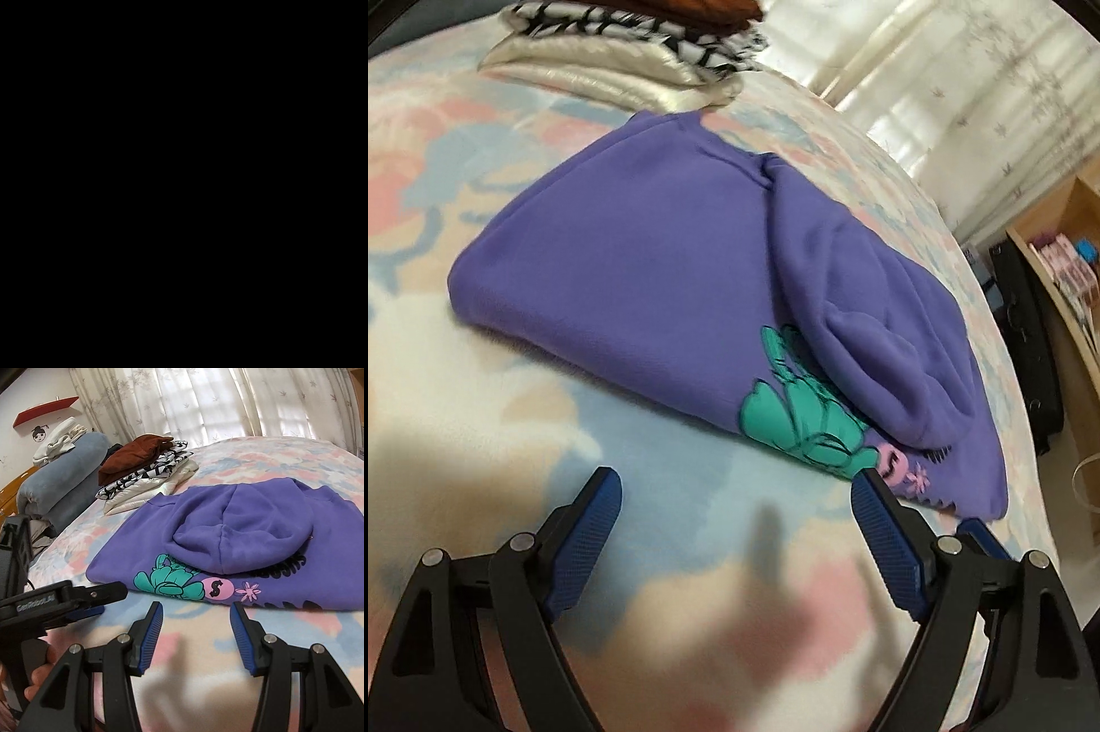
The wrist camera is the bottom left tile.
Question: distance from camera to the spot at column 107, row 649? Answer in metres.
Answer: 0.065 metres

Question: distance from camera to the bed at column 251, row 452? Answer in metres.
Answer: 0.653 metres

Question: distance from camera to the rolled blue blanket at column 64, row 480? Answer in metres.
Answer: 0.670 metres

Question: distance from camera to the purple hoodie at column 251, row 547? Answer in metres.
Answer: 0.176 metres

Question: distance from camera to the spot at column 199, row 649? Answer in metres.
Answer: 0.144 metres

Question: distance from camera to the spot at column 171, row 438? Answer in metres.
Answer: 0.525 metres

